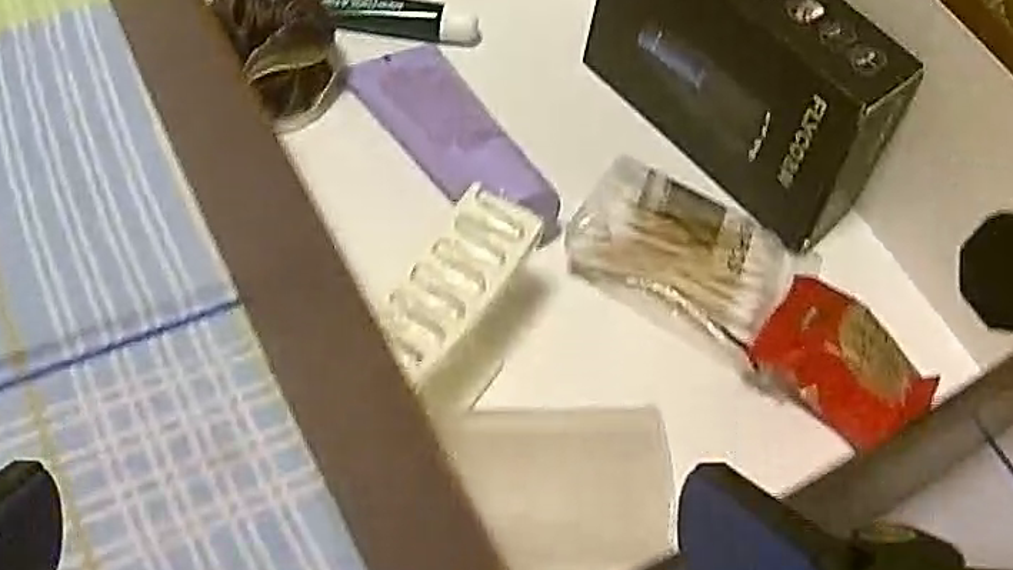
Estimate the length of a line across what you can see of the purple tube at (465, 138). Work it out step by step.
True span ≈ 3.3 cm
Opposite edges: (424, 175), (490, 116)
Apparent span = √((490 − 424)² + (175 − 116)²) = 89 px
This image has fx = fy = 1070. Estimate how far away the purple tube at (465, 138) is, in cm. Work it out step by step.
Depth = focal length × true span ÷ apparent span = 1070 × 3.3 ÷ 89 = 39.7 cm
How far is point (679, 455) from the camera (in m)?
0.337
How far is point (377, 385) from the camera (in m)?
0.231
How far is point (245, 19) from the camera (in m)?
0.410
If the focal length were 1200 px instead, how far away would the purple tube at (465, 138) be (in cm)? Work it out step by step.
Depth = focal length × true span ÷ apparent span = 1200 × 3.3 ÷ 89 = 44.5 cm
